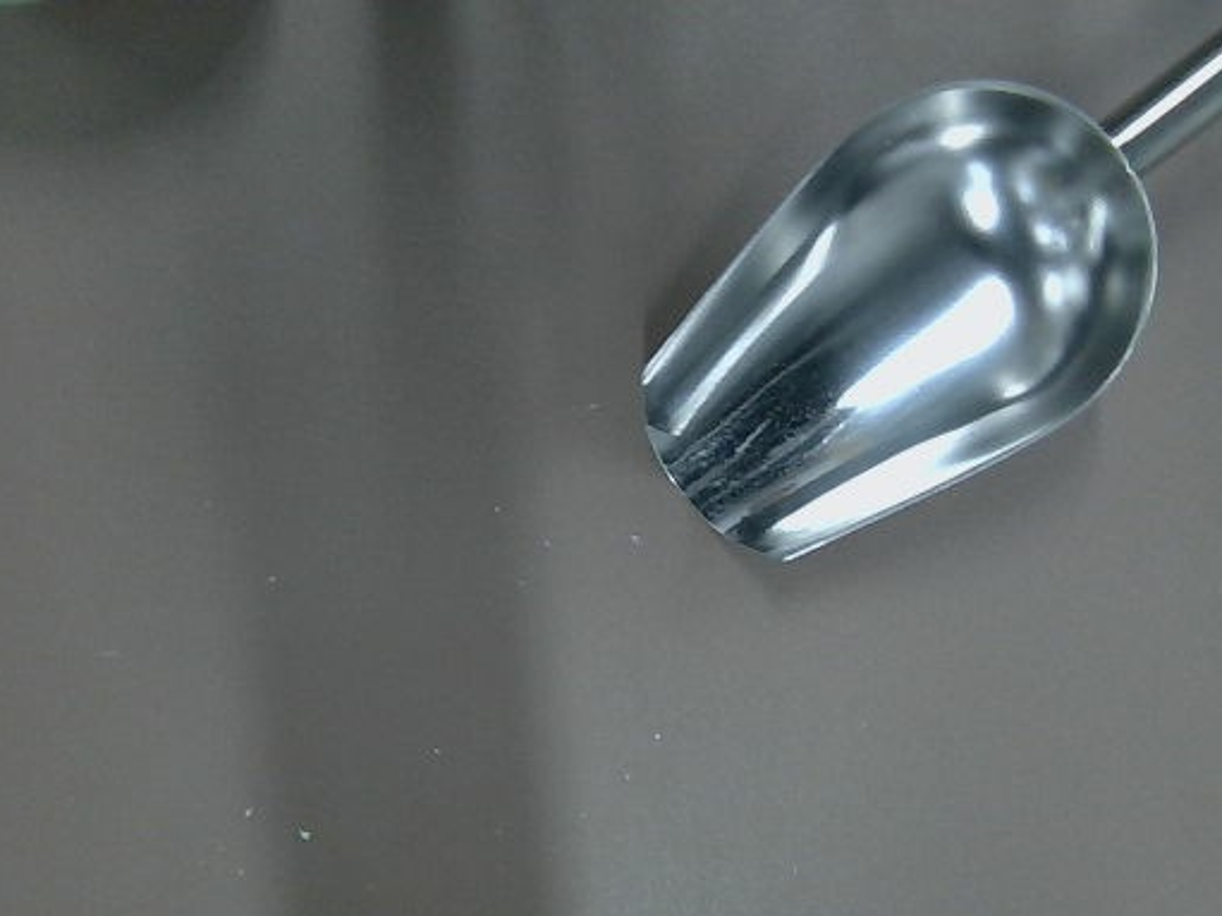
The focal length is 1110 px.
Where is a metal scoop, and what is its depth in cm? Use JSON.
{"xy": [907, 309], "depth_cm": 31.3}
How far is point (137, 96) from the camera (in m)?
0.335
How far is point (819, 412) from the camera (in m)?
0.321
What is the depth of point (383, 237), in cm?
33.7
